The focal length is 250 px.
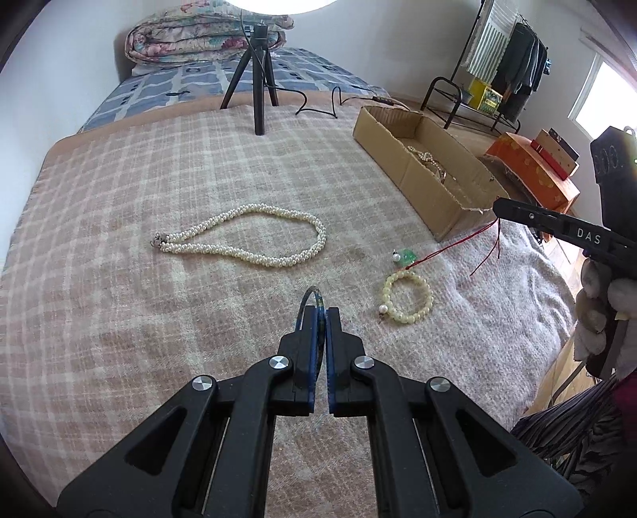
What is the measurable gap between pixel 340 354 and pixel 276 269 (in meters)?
0.151

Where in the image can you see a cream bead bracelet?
(407, 297)

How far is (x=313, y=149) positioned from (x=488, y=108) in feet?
7.754

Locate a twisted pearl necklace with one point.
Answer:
(247, 235)

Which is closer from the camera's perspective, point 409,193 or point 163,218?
point 163,218

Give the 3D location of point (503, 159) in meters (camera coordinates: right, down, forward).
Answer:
(1.306, -0.657, 1.292)

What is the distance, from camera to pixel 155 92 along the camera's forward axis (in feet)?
1.618

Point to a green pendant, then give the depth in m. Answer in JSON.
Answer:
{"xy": [405, 257], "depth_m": 0.267}

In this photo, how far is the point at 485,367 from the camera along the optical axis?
0.203 metres

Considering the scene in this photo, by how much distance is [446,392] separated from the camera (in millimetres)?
60

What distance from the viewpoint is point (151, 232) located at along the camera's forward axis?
219 millimetres

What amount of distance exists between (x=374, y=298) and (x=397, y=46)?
2102 mm

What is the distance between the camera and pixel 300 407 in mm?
66

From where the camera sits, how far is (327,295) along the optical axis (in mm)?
222

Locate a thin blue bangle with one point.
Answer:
(313, 297)

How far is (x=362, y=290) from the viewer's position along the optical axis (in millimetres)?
233

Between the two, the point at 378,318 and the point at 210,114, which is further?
the point at 210,114

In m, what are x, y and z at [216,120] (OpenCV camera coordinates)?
(-0.188, -0.238, 0.374)

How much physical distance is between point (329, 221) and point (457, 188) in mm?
269

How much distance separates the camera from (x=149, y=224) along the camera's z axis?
0.735 ft

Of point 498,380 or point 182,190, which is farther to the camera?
point 182,190
